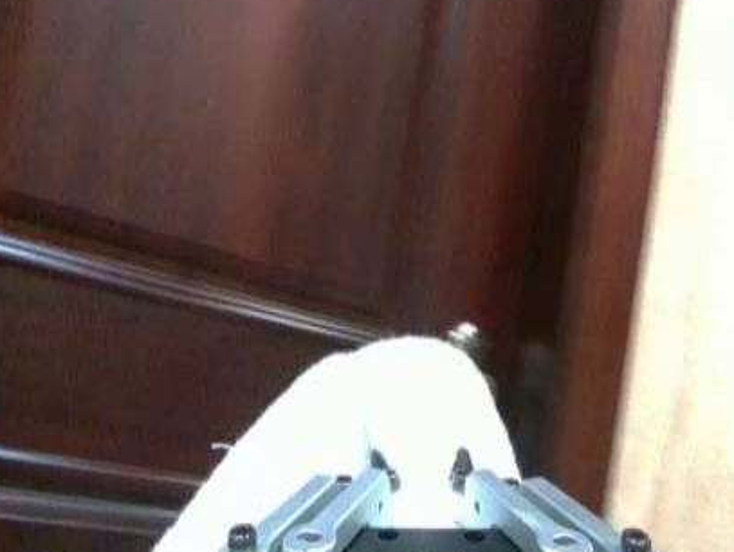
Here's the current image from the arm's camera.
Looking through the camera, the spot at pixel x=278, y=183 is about 23.5 inches away.
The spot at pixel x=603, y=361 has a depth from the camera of 22.7 inches.
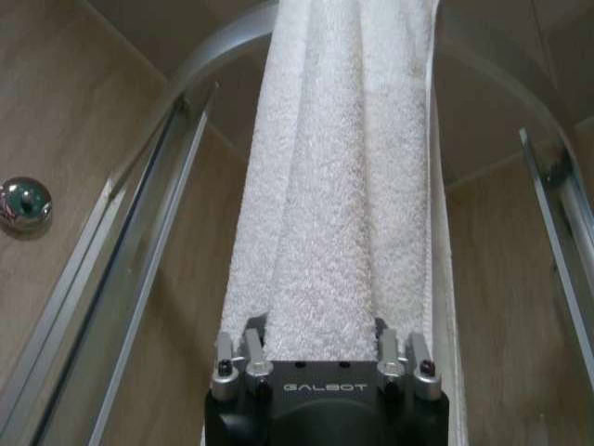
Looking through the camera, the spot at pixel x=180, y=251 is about 34.8 inches away.
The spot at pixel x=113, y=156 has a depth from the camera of 32.0 inches.
